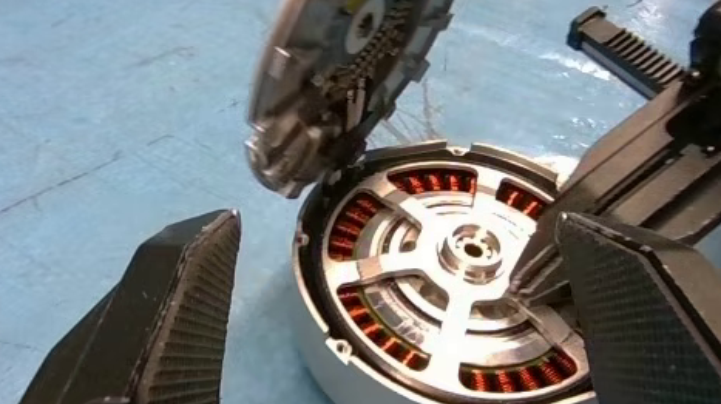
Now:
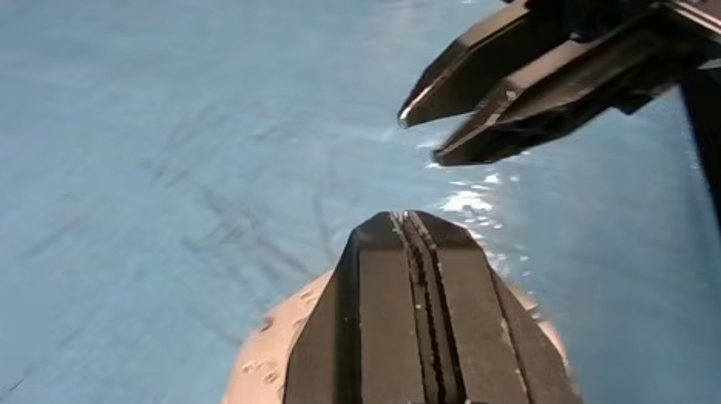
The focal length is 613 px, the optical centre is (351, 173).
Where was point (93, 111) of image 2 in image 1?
out of view
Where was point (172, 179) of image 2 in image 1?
hidden
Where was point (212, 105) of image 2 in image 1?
out of view
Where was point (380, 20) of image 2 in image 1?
out of view
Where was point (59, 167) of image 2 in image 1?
[177, 2]
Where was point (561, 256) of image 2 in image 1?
hidden
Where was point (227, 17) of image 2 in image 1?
out of view
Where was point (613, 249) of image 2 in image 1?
out of view
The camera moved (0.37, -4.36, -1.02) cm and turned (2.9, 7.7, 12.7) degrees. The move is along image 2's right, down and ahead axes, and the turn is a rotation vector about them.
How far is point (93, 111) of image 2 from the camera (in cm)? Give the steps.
Match in image 1: out of view, so can't triangulate
Estimated depth ~ 35.6 cm
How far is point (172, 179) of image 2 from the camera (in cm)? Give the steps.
Match in image 1: hidden, so can't triangulate
Estimated depth ~ 30.5 cm
